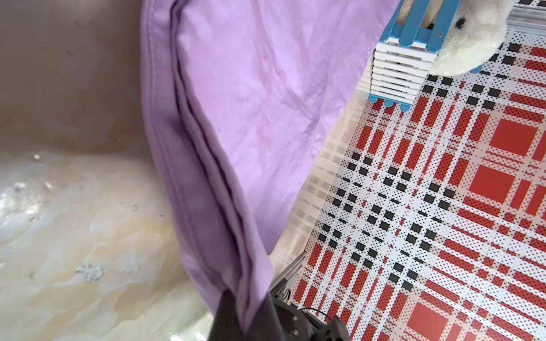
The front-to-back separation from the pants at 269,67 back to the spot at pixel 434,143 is 622 millimetres.
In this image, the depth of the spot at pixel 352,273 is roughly 804 millimetres.
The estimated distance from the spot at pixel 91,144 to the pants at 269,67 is 87 millimetres.
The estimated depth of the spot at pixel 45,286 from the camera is 97 millimetres.
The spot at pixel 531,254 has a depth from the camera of 681 millimetres.
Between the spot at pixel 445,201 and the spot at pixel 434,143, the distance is 142 millimetres.
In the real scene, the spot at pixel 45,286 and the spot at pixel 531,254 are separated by 896 millimetres, point to point.
